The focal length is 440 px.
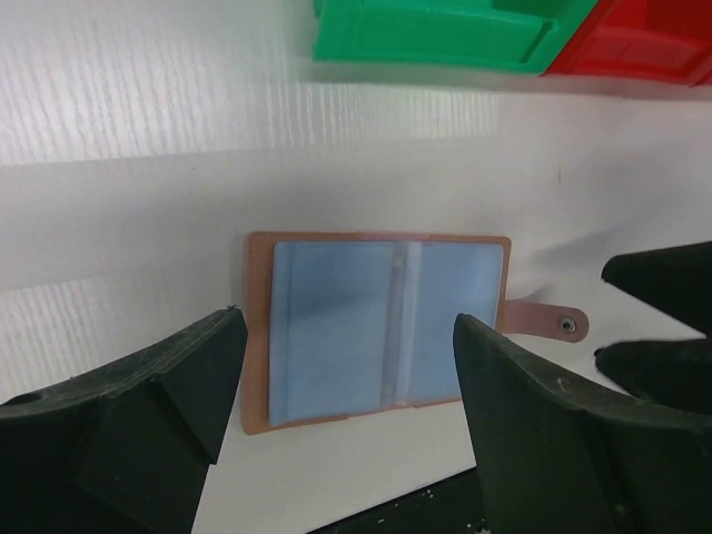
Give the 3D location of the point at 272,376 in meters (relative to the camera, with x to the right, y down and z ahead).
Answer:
(-0.040, 0.056, 0.222)

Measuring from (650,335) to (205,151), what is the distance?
0.348m

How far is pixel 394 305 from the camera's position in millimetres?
239

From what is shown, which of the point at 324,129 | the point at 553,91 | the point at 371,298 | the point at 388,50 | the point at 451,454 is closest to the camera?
the point at 388,50

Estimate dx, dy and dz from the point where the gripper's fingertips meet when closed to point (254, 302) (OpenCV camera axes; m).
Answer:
(-0.042, 0.001, 0.064)

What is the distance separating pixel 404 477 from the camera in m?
0.273

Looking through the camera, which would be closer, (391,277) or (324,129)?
(324,129)

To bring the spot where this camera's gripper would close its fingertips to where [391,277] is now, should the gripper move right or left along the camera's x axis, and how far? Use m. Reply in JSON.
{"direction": "right", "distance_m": 0.026}

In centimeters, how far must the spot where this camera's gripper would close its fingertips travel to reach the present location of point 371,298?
8.5

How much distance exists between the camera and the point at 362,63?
0.213 m

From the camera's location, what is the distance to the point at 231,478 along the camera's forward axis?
0.755 feet

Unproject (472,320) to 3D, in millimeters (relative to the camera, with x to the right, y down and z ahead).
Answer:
(36, 16, 131)

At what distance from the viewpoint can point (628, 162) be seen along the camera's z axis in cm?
29.2

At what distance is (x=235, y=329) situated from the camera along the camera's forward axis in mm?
142

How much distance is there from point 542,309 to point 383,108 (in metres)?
0.157

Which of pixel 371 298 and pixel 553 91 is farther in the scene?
pixel 553 91

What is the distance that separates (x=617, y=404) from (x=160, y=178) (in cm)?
18.2

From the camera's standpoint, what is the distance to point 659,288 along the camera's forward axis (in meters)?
0.206

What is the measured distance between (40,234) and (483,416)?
17.8 centimetres

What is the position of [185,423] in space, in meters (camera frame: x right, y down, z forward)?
(-0.039, 0.037, 0.103)

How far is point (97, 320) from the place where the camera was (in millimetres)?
190

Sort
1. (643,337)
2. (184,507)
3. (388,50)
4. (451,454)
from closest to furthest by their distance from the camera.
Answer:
1. (184,507)
2. (388,50)
3. (451,454)
4. (643,337)

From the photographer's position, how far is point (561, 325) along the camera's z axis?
266mm

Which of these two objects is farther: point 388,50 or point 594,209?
point 594,209

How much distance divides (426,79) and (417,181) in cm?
5.2

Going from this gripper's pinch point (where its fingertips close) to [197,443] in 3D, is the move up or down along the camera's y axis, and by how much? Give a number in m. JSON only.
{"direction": "down", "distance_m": 0.028}

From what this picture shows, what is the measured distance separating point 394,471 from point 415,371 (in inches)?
2.66
